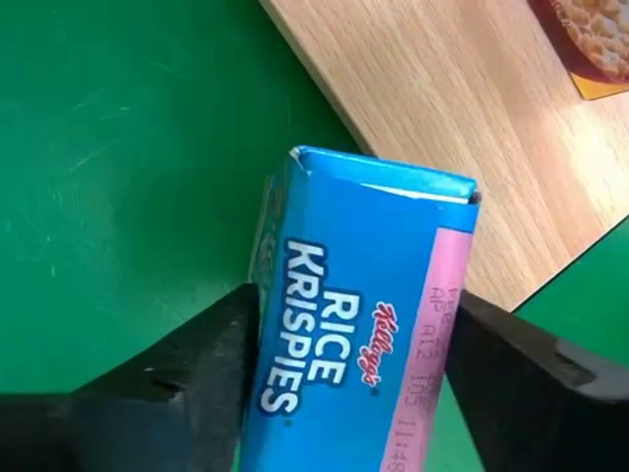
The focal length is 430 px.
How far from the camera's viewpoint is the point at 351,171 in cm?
8.0

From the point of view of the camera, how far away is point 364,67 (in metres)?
0.157

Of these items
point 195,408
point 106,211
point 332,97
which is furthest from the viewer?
point 106,211

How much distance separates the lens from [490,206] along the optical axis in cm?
17.0

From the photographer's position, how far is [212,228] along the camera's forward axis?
0.197m

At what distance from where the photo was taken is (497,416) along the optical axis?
3.02 inches

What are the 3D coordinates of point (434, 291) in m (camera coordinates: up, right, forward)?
(-0.011, 0.023, 0.083)

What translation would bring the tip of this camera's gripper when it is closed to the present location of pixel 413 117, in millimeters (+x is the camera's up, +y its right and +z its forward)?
(63, 27, 52)

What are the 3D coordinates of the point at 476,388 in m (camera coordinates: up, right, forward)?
(-0.030, 0.032, 0.085)

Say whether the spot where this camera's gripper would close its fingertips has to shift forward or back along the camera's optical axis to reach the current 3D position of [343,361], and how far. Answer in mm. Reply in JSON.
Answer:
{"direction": "back", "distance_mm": 28}

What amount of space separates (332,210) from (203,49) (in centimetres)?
14.5

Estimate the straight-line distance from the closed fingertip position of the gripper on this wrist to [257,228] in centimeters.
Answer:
9.8

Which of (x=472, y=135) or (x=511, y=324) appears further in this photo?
(x=472, y=135)

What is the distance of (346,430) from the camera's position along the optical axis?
8.4 centimetres

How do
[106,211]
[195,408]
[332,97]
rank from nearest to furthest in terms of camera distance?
1. [195,408]
2. [332,97]
3. [106,211]

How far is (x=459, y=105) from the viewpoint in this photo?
0.164 m

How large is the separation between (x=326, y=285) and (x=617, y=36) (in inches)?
5.42

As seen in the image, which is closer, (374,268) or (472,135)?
(374,268)

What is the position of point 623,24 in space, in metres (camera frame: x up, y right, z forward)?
(0.068, 0.100, 0.135)

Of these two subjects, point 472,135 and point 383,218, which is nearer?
point 383,218

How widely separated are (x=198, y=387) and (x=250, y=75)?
16.1 centimetres

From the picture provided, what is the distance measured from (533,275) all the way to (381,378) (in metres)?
0.122

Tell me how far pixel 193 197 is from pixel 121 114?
47mm

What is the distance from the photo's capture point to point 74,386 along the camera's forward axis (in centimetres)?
19.4

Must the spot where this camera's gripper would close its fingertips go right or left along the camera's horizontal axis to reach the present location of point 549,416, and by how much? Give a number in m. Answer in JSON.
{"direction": "right", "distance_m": 0.024}

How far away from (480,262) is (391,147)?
0.059 meters

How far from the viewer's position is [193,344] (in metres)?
0.072
